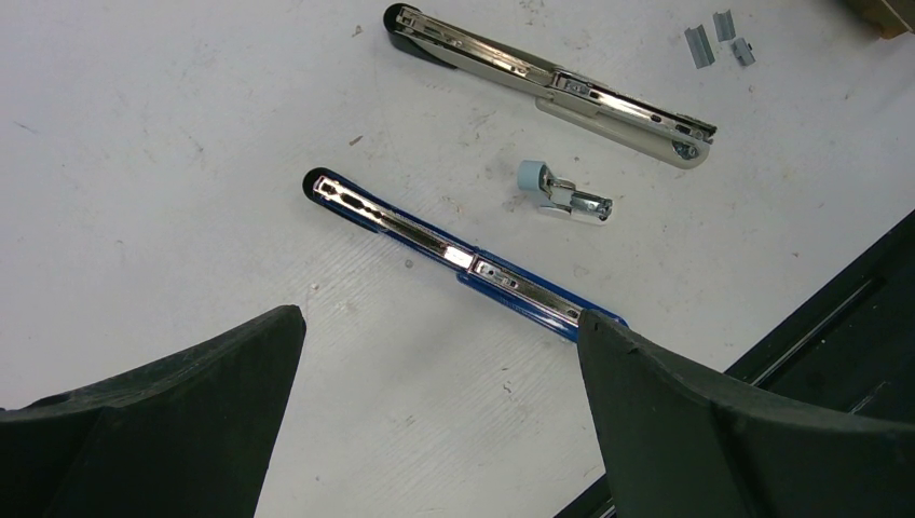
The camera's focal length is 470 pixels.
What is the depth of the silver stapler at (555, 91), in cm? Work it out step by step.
Real span ≈ 28.4 cm
Opposite edges: (385, 24), (708, 151)
Span in pixels = √((708 - 385)² + (151 - 24)²) = 347 px
Distance = focal length · real span / span in pixels = 470 · 28.4 / 347 = 38.5 cm
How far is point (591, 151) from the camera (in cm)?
39.7
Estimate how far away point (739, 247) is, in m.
0.40
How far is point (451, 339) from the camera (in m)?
0.38
